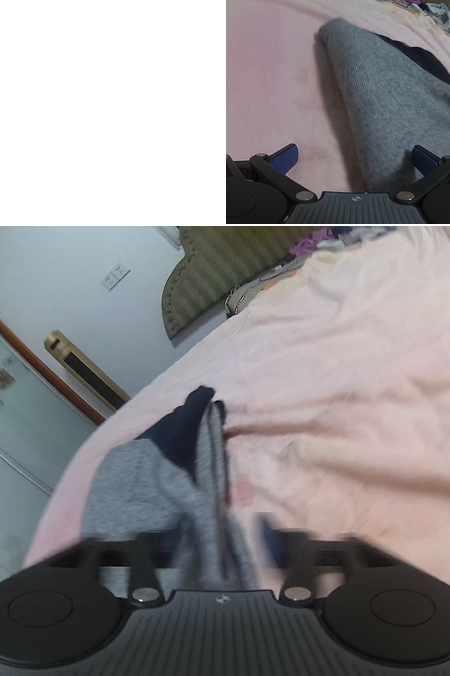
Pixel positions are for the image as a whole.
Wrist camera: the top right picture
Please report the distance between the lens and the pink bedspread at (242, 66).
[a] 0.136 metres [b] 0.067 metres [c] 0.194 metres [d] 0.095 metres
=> [c] 0.194 metres
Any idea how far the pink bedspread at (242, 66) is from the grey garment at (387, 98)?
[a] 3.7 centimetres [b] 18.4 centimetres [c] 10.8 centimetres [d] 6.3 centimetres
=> [b] 18.4 centimetres
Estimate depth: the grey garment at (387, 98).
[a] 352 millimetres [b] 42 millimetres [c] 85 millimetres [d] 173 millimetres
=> [d] 173 millimetres
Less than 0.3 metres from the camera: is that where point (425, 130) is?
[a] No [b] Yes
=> [b] Yes
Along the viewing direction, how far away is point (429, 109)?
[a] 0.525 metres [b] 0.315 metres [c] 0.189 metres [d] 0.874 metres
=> [c] 0.189 metres
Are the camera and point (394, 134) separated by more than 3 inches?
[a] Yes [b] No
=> [a] Yes
